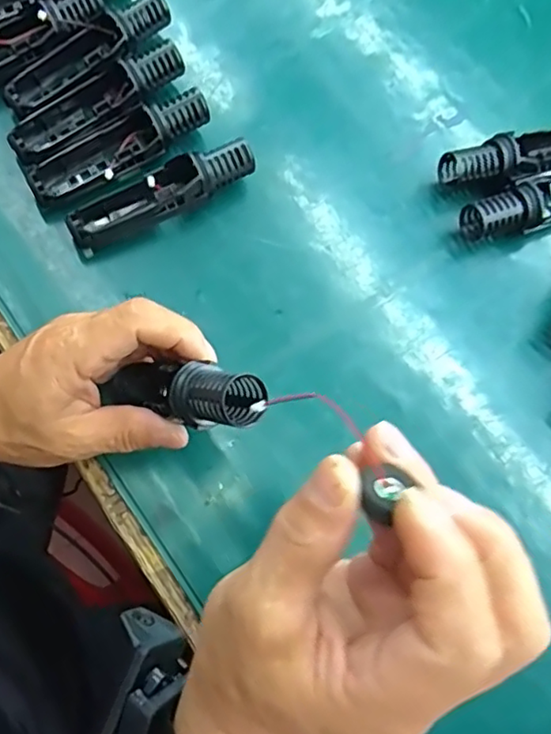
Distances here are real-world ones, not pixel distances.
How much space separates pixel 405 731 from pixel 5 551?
0.433m

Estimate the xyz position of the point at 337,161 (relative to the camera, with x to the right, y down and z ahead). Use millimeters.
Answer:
(37, -136, 427)

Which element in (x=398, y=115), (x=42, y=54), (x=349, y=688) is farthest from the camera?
(x=398, y=115)

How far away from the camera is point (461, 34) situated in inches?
18.50

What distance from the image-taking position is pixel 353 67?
44.9 centimetres

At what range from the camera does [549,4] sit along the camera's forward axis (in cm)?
49.2

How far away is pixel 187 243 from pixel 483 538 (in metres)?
0.272

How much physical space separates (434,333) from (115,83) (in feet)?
0.847

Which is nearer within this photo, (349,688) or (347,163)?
(349,688)

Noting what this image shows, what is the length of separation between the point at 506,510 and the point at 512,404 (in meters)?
0.065

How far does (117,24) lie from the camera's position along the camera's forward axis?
39.2 centimetres

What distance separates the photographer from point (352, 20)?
1.504ft

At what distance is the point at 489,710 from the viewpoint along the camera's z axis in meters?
0.347

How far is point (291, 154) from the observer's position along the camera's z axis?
1.381 feet

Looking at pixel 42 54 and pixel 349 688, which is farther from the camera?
pixel 42 54

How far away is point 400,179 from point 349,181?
3.5cm

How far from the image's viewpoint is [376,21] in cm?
45.9

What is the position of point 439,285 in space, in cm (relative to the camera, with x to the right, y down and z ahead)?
(10.0, -5.0, 41.5)

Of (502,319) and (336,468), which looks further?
(502,319)

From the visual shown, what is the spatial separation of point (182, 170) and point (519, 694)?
360 mm

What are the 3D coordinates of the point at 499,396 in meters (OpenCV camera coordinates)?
(0.133, 0.020, 0.401)

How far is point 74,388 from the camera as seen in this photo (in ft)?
0.934

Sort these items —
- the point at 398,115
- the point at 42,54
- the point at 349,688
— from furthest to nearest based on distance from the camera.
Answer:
1. the point at 398,115
2. the point at 42,54
3. the point at 349,688
